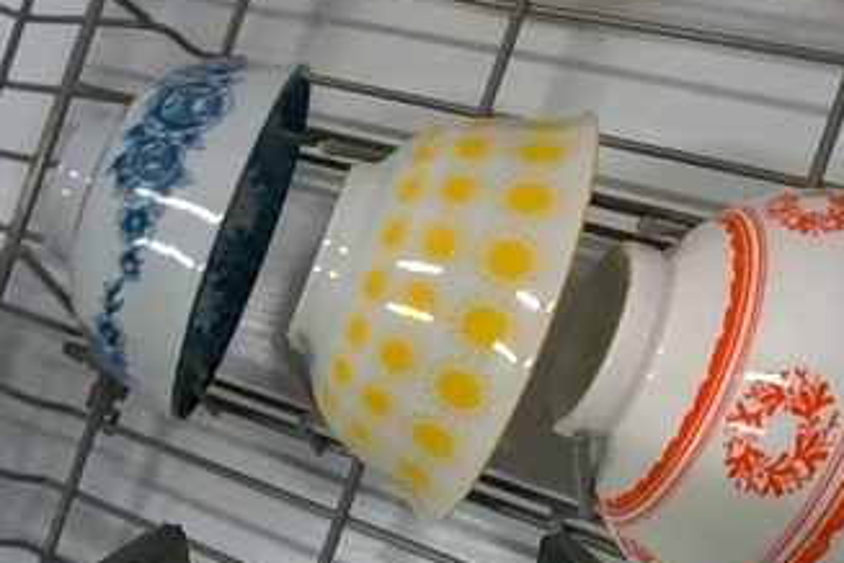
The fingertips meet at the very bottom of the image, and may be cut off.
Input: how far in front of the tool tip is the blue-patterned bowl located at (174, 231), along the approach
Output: 5.1 inches.
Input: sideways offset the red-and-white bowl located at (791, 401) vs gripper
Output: Right 3.3 inches.
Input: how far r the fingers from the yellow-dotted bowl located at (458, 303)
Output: 4.0 inches.
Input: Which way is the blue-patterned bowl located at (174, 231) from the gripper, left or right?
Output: Left.
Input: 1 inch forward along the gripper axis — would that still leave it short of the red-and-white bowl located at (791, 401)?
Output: Yep.
